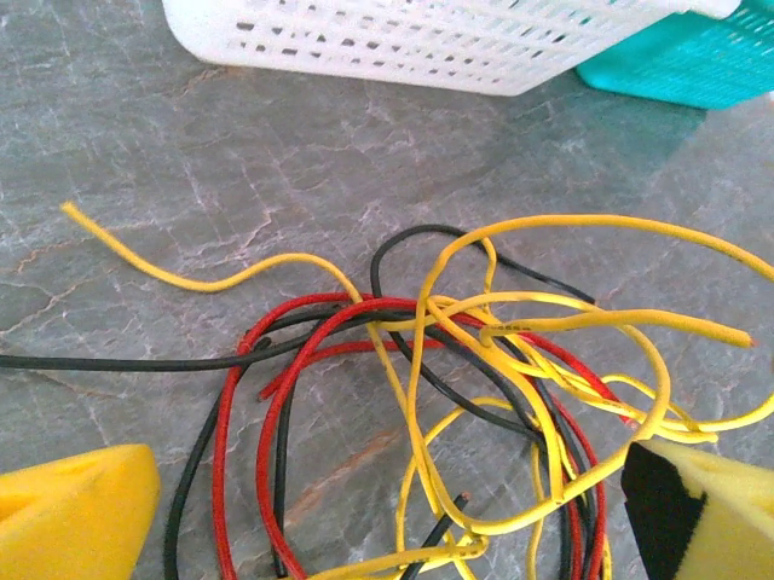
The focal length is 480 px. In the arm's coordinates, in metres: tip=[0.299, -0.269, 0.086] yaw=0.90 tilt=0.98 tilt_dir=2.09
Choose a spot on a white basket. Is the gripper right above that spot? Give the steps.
White basket: pixel (492, 47)
Where the gripper would land: (280, 482)
Error right in the image ≈ 0.067 m
Error up in the image ≈ 0.182 m
Image right, in the arm's axes = (cos(yaw), sin(yaw)) = (cos(0.90), sin(0.90)) = (0.622, 0.783)
Image up, in the arm's axes = (-sin(yaw), cos(yaw)) = (-0.783, 0.622)
Move = error right · image right + error up · image up = 0.067 · (0.622, 0.783) + 0.182 · (-0.783, 0.622) = (-0.101, 0.166) m
New position = tip + move = (0.299, -0.269) + (-0.101, 0.166) = (0.198, -0.103) m
Length of the move = √((-0.101)² + 0.166²) = 0.194 m
Lined up (within 0.02 m)? 0.194 ≥ 0.02, so no
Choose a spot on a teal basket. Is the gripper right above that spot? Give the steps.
Teal basket: pixel (694, 61)
Where the gripper would land: (280, 482)
Error right in the image ≈ 0.232 m
Error up in the image ≈ 0.254 m
Image right, in the arm's axes = (cos(yaw), sin(yaw)) = (cos(0.90), sin(0.90)) = (0.622, 0.783)
Image up, in the arm's axes = (-sin(yaw), cos(yaw)) = (-0.783, 0.622)
Move = error right · image right + error up · image up = 0.232 · (0.622, 0.783) + 0.254 · (-0.783, 0.622) = (-0.055, 0.340) m
New position = tip + move = (0.299, -0.269) + (-0.055, 0.340) = (0.244, 0.071) m
Length of the move = √((-0.055)² + 0.340²) = 0.344 m
Lined up (within 0.02 m)? 0.344 ≥ 0.02, so no
